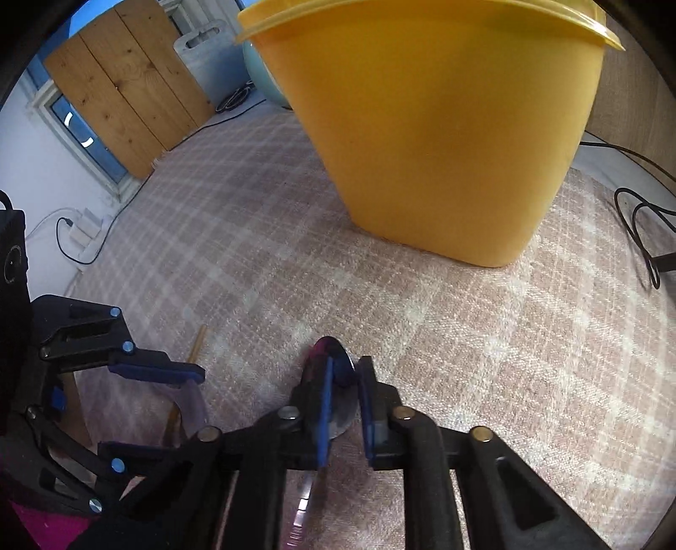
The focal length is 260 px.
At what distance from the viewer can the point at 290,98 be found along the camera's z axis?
8.5cm

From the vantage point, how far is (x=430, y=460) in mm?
55

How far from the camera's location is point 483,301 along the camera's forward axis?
0.126m

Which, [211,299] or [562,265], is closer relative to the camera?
[562,265]

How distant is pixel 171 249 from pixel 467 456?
289 mm

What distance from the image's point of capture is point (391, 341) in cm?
13.2

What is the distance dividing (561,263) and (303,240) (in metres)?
0.175

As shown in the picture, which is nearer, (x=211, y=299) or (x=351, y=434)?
(x=351, y=434)

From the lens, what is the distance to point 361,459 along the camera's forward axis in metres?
0.109

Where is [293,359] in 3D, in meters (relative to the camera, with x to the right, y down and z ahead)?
(-0.027, 0.037, 0.142)

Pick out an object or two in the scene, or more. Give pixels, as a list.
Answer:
- wooden board (127,81)
- metal spoon (337,358)

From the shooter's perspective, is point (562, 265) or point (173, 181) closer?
point (562, 265)

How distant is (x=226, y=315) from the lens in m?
0.169

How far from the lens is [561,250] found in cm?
12.1

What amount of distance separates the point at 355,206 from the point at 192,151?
395 mm

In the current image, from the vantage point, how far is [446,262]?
0.464 ft

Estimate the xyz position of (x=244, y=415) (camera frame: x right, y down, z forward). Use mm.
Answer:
(-57, 71, 135)

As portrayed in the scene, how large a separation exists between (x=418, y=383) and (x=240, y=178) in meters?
0.254
